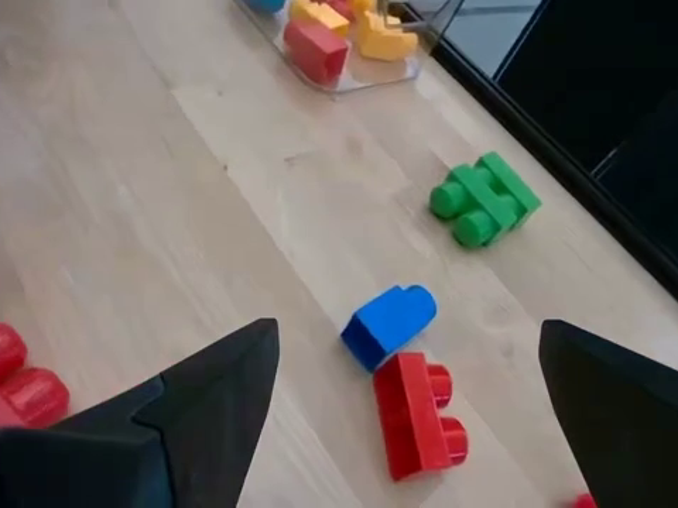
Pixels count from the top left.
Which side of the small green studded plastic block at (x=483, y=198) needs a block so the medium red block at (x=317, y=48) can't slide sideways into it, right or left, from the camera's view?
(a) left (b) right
(a)

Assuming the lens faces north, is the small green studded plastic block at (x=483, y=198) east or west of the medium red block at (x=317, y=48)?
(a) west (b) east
(b)

